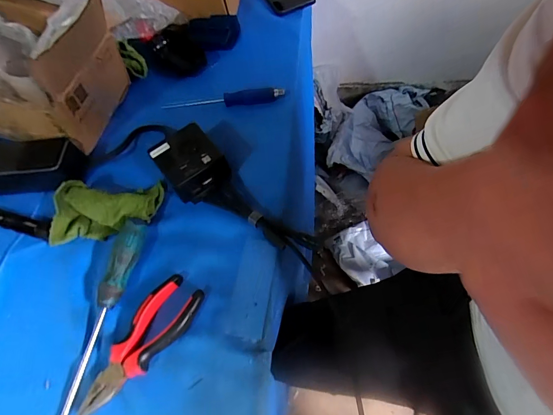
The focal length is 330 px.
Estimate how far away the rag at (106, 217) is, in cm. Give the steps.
Opposite edges: (53, 199), (163, 201)
Physical size ≈ 14.1 cm
Apparent size = √((163 − 53)² + (201 − 199)²) = 110 px
Depth = focal length × physical size ÷ apparent size = 330 × 14.1 ÷ 110 = 42.3 cm
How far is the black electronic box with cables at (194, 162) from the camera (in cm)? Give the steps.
Opposite edges: (170, 134), (213, 192)
Physical size ≈ 9.5 cm
Apparent size = √((213 − 170)² + (192 − 134)²) = 72 px
Depth = focal length × physical size ÷ apparent size = 330 × 9.5 ÷ 72 = 43.5 cm
